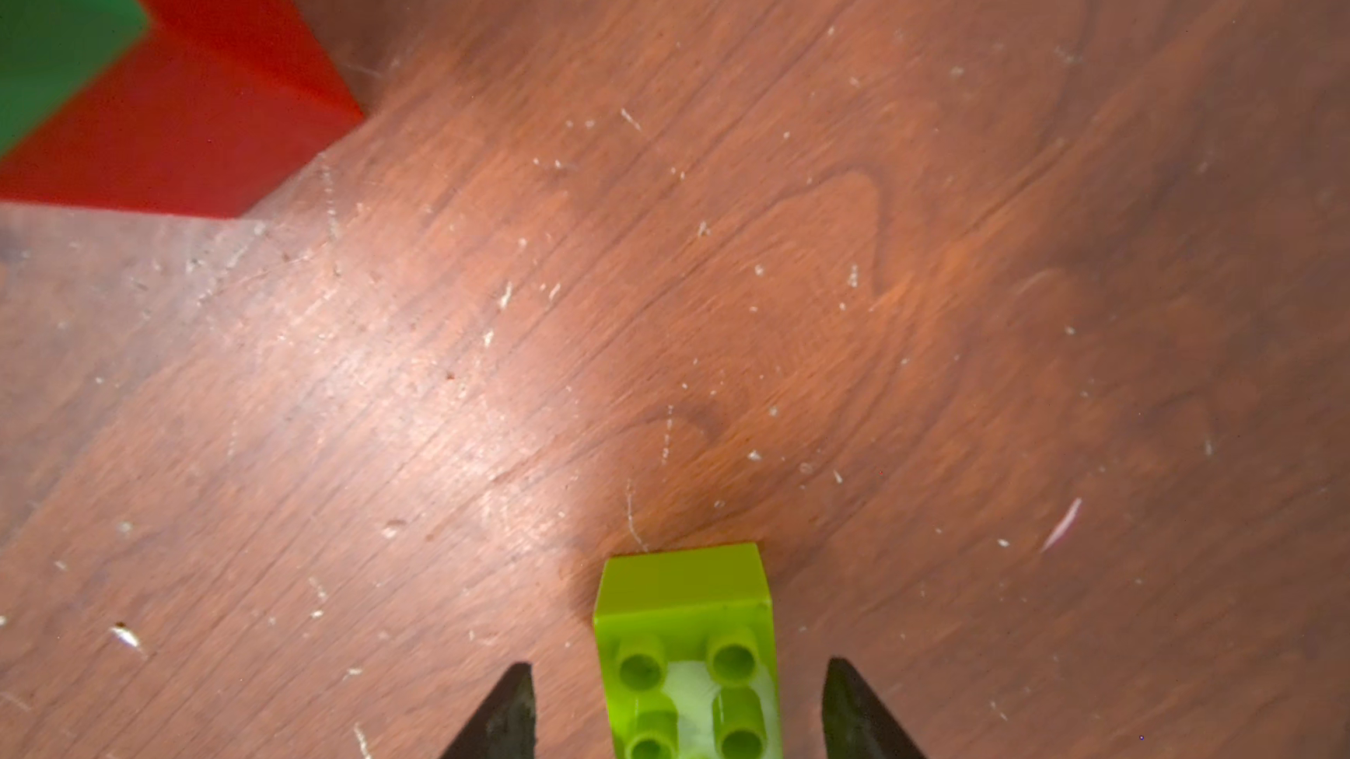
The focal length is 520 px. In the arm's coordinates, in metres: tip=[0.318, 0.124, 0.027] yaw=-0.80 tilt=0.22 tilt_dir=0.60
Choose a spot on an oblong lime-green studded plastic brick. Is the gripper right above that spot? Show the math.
Oblong lime-green studded plastic brick: pixel (692, 747)
Spot straight below the gripper: (686, 693)
Offset right in the image ≈ 0.001 m
Offset up in the image ≈ -0.005 m
Image right, in the arm's axes = (cos(yaw), sin(yaw)) = (cos(-0.80), sin(-0.80)) = (0.697, -0.717)
Image up, in the arm's axes = (-sin(yaw), cos(yaw)) = (0.717, 0.697)
Move = offset right * image right + offset up * image up = 0.001 * (0.697, -0.717) + (-0.005) * (0.717, 0.697) = (-0.003, -0.004) m
New position = tip + move = (0.318, 0.124) + (-0.003, -0.004) = (0.315, 0.120) m
Distance to move = sqrt((-0.003)^2 + (-0.004)^2) = 0.005 m
Lined up (within 0.02 m)? 0.005 < 0.02, so yes
